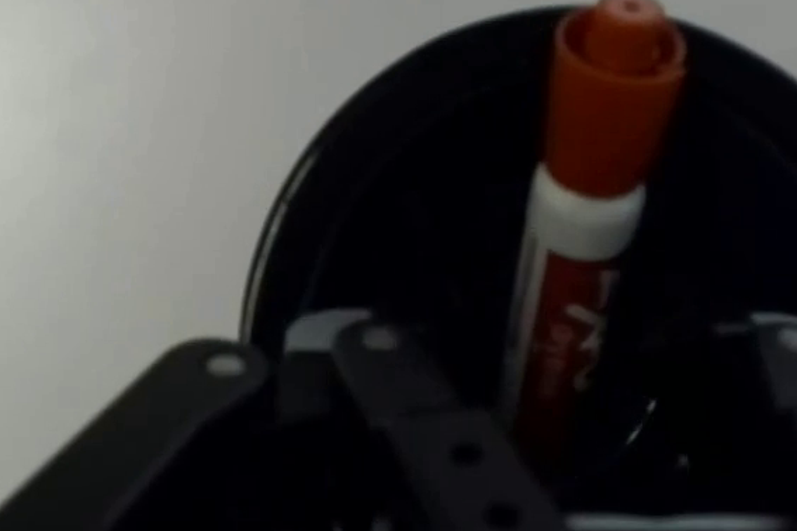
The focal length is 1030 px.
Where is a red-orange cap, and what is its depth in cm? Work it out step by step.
Pixel: (617, 41)
Edge pixels: (550, 87), (675, 100)
Span in pixels = sqrt((675 - 550)^2 + (100 - 87)^2) = 126 px
Real span ≈ 1.7 cm
Distance from the camera = focal length * real span / span in pixels = 1030 * 1.7 / 126 = 13.9 cm
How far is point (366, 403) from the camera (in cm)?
11.1
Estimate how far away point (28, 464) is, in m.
0.24
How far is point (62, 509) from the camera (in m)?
0.10
